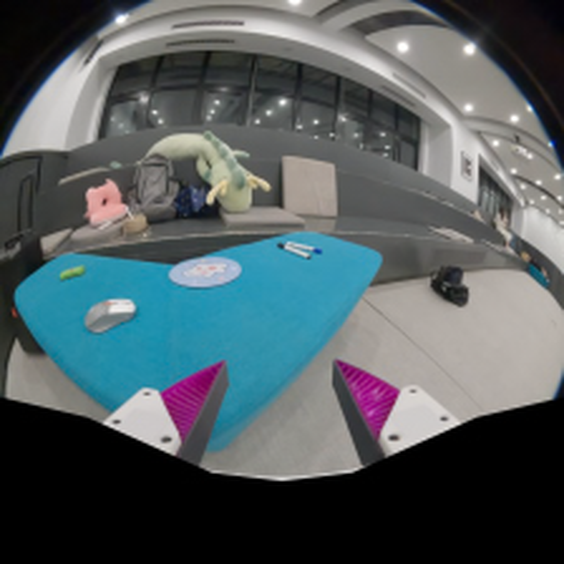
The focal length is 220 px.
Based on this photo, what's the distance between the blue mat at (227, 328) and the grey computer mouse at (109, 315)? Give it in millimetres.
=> 240 mm
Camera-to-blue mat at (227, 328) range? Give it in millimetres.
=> 374 mm
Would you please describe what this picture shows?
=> A gripper with two purple-lined jaws faces a blue surface holding a mouse, a round disc, markers and a small green item, with a plush toy and bags on tiered grey seating behind it.
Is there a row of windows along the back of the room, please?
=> Yes, there is.
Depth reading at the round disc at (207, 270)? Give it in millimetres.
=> 571 mm
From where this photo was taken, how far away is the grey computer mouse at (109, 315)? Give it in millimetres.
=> 316 mm
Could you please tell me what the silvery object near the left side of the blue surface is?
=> A computer mouse
